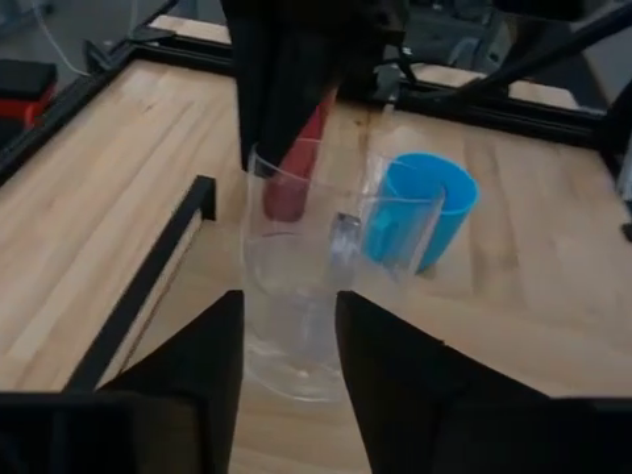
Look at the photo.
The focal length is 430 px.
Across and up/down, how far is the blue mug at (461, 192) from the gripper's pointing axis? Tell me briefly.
Go 18.7 centimetres to the right and 4.2 centimetres down.
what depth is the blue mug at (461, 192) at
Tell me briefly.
About 41.4 centimetres from the camera.
